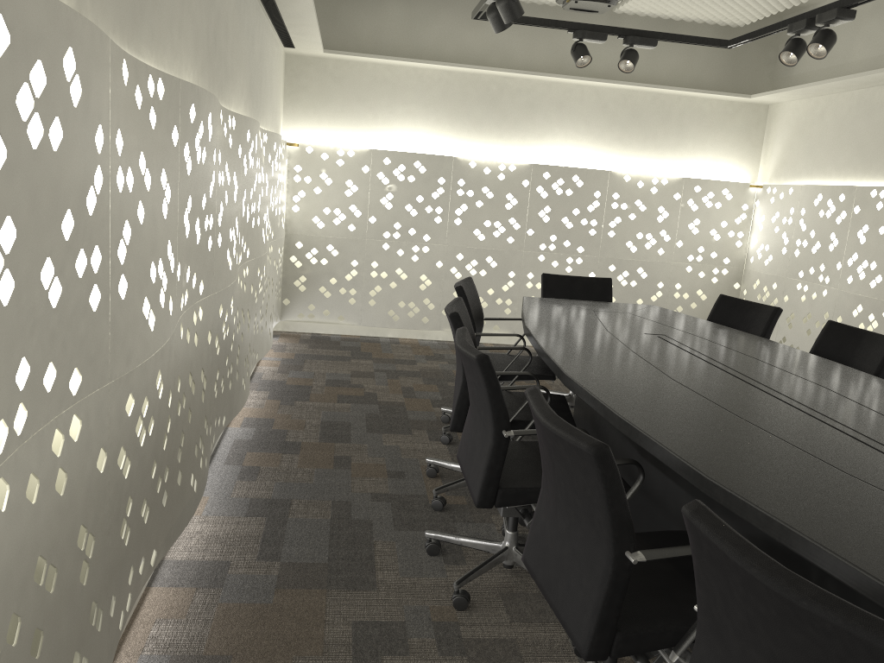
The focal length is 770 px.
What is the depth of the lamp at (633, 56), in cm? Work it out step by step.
Endpoints: (623, 43), (658, 43)
True span ≈ 18.9 cm
Span in the image = 658 - 623 = 35 px
Depth = focal length · true span / span in the image = 770 · 18.9 / 35 = 415.8 cm
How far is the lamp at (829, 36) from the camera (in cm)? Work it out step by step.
Endpoints: (849, 8), (812, 58)
True span ≈ 26.9 cm
Span in the image = √((849 - 812)² + (58 - 8)²) = 62 px
Depth = focal length · true span / span in the image = 770 · 26.9 / 62 = 334.1 cm
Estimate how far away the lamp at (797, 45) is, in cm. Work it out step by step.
Endpoints: (810, 18), (785, 66)
True span ≈ 25.1 cm
Span in the image = √((810 - 785)² + (66 - 18)²) = 54 px
Depth = focal length · true span / span in the image = 770 · 25.1 / 54 = 357.9 cm
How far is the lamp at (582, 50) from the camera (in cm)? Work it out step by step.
Endpoints: (581, 30), (581, 68)
True span ≈ 20.4 cm
Span in the image = 68 - 30 = 38 px
Depth = focal length · true span / span in the image = 770 · 20.4 / 38 = 413.4 cm
